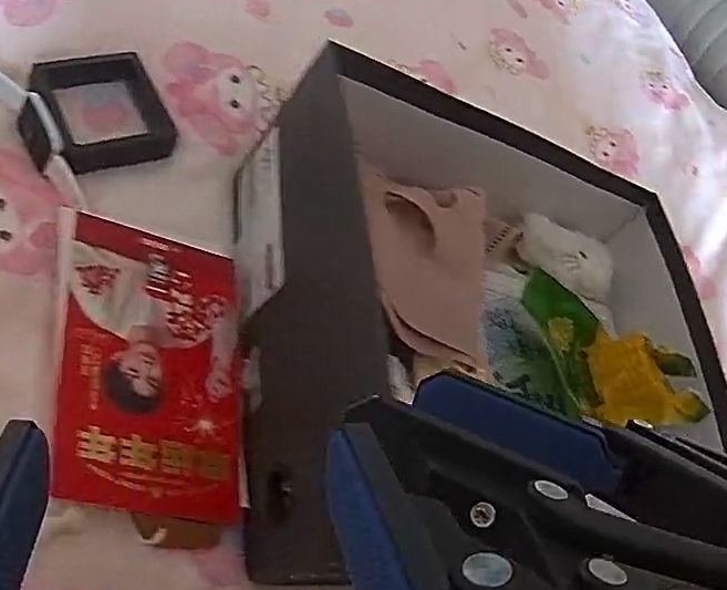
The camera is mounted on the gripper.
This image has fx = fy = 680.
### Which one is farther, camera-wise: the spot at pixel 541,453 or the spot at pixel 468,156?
spot at pixel 468,156

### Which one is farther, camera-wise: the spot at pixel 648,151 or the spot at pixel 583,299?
spot at pixel 648,151

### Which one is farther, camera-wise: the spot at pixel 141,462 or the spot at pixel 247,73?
spot at pixel 247,73

